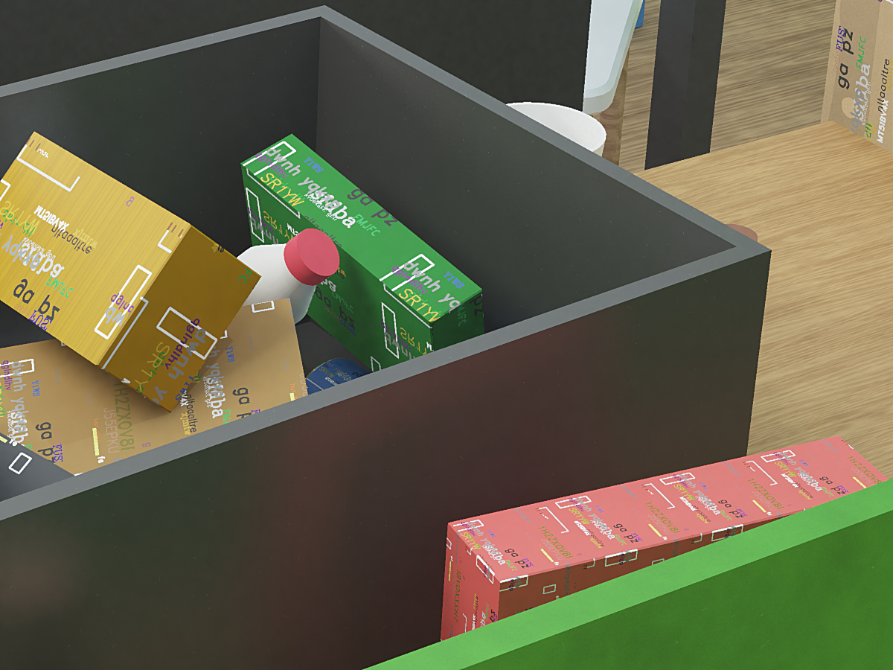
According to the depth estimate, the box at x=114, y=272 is 1.51 m from the camera.
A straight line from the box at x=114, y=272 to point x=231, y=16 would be 0.77 m long.
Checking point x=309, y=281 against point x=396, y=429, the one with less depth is point x=396, y=429.
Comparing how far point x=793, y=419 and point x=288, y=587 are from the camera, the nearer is point x=288, y=587.
